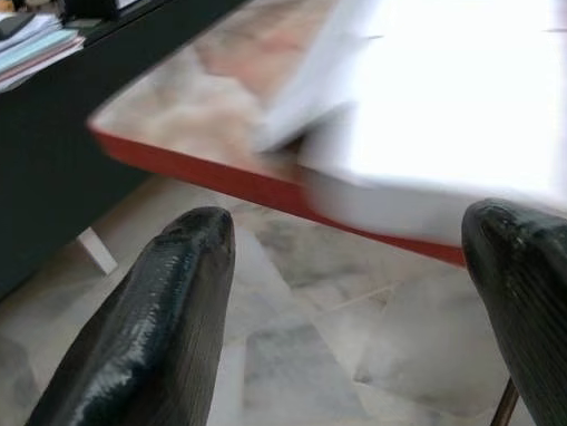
The picture puts point 127,15 at a depth of one hundred centimetres.
Measured from the camera, point 310,398 is eighty-four centimetres away.
In camera coordinates, point 309,396 has a depth of eighty-five centimetres.
In the real scene, point 390,381 and point 408,349 are separated by seven centimetres, point to point.
In terms of distance to the camera, between point 262,287 and point 408,349 the larger belongs to point 262,287.
Point 390,381 is at a depth of eighty-three centimetres.
Measured from the camera, point 295,270 is one hundred four centimetres away.
